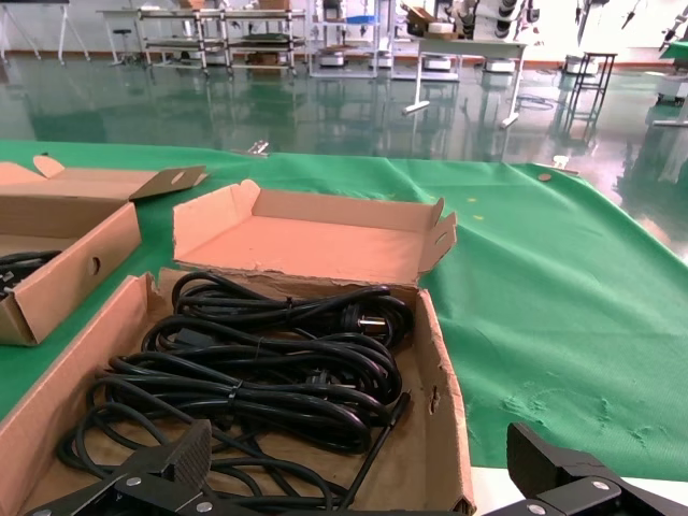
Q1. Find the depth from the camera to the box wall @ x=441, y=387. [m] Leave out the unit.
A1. 0.26

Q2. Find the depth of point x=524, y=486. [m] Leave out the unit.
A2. 0.13

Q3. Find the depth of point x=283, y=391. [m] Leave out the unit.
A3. 0.26

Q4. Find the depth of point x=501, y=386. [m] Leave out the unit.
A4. 0.31

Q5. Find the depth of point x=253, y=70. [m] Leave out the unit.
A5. 4.60

